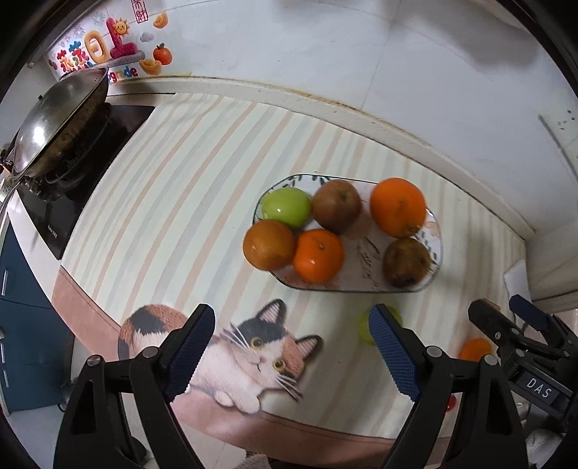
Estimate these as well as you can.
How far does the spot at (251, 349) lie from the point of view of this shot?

0.255 m

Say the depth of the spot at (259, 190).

0.319 m

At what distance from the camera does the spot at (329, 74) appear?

0.280 m

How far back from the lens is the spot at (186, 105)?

0.373 m

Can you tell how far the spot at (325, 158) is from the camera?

0.344 m

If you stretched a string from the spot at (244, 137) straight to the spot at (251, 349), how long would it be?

0.332 m

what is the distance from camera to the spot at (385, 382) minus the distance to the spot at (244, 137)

-0.103 m

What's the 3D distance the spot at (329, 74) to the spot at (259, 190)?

0.231 m

